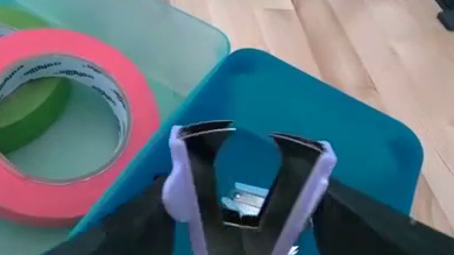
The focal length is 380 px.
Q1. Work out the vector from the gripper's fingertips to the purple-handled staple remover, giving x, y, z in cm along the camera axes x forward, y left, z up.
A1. (-1.8, 0.3, -0.9)

